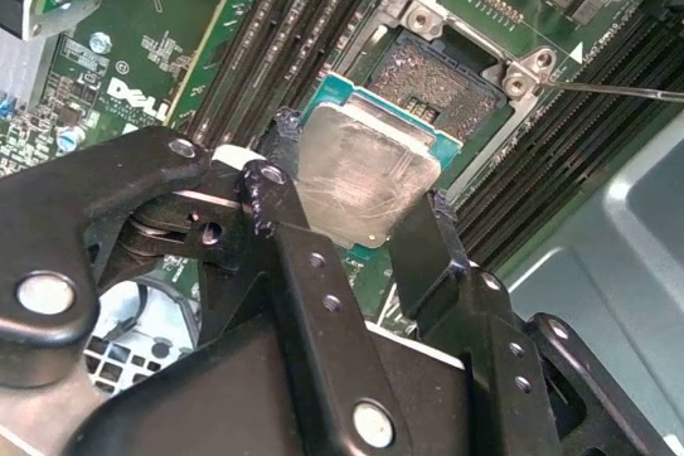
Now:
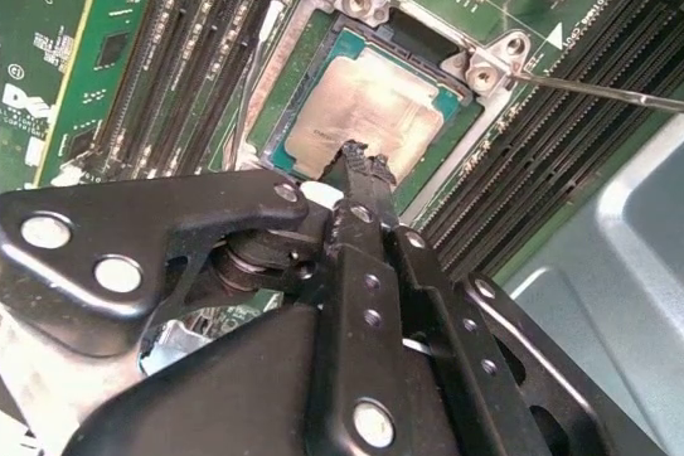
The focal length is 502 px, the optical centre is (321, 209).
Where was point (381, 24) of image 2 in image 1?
[435, 38]
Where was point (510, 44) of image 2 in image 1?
[540, 58]
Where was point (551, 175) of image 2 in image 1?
[567, 168]
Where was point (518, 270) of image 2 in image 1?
[535, 249]
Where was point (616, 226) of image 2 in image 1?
[621, 213]
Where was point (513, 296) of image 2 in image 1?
[529, 273]
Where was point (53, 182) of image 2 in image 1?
hidden
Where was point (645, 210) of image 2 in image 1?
[647, 201]
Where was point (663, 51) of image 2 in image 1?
[664, 67]
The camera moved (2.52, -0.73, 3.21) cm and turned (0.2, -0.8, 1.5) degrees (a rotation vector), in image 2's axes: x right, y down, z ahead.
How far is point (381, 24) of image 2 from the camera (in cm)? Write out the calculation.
Match in image 1: (435, 38)
Lens distortion: small
Corrected for the turn = (435, 38) rotated by (-0.2, 0.8, -1.5) degrees = (438, 36)
Disparity in x = 438 - 381 = 57 px
Pixels from centre = 438 - 321 = 117 px
Depth = (focal length * move right - pixels from centre * move ahead) / disparity = (502 * 2.52 - 117 * 3.21) / 57 = (1265.04 - 375.57) / 57 = 889.47 / 57 = 15.6 cm
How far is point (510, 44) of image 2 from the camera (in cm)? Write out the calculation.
Match in image 1: (540, 58)
Lens distortion: small
Corrected for the turn = (540, 58) rotated by (-0.2, 0.8, -1.5) degrees = (544, 53)
Disparity in x = 544 - 510 = 34 px
Pixels from centre = 544 - 321 = 223 px
Depth = (focal length * move right - pixels from centre * move ahead) / disparity = (502 * 2.52 - 223 * 3.21) / 34 = (1265.04 - 715.83) / 34 = 549.21 / 34 = 16.2 cm
